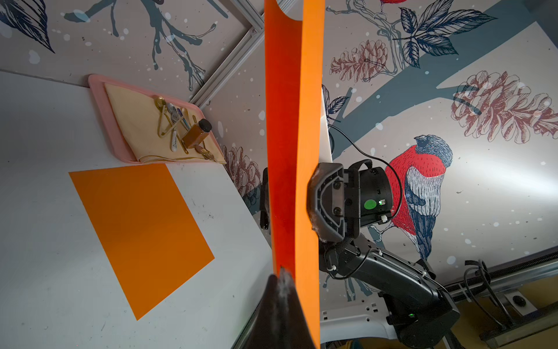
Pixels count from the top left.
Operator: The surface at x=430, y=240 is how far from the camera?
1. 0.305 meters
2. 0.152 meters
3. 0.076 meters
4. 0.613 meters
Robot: 4
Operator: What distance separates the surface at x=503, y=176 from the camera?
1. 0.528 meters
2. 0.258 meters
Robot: 1
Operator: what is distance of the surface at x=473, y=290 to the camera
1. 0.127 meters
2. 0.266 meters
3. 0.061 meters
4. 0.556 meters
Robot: 4
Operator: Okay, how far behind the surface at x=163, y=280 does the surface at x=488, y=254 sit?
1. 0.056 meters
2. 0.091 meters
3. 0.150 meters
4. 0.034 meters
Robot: 3
